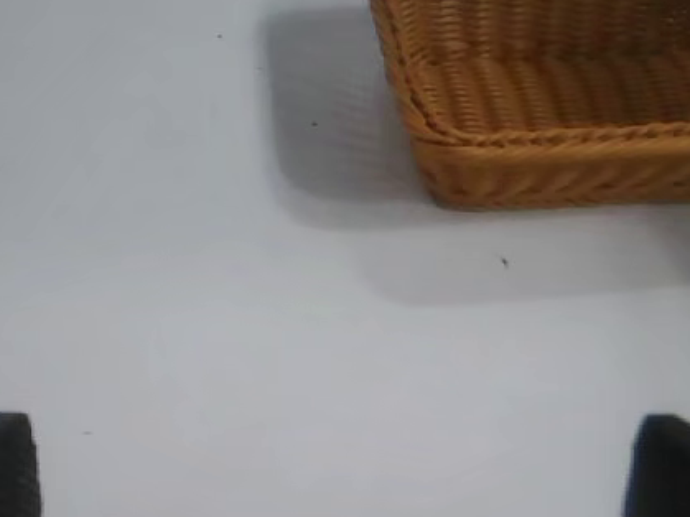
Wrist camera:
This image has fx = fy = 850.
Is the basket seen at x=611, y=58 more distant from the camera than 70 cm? No
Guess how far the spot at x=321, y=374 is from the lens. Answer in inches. Around 14.7 in.
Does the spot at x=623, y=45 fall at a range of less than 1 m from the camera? Yes
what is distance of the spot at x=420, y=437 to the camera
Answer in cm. The camera is 35.8 cm from the spot at x=420, y=437.
